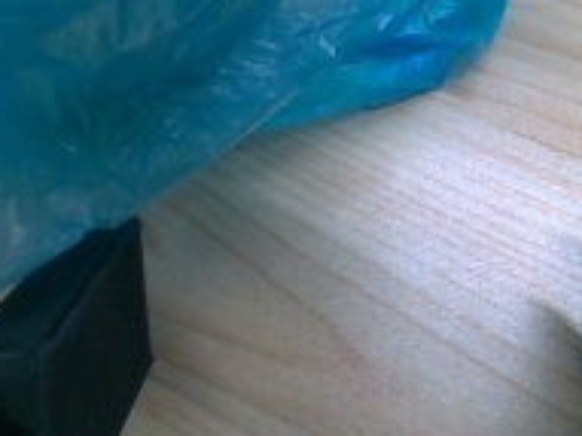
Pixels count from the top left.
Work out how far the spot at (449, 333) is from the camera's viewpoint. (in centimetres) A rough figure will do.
11cm

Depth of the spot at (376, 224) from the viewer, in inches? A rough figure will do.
5in

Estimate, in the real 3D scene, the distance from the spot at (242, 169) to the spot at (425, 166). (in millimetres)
34mm

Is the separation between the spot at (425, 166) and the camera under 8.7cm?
No

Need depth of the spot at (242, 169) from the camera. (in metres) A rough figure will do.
0.12m

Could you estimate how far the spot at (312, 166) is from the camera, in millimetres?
122mm

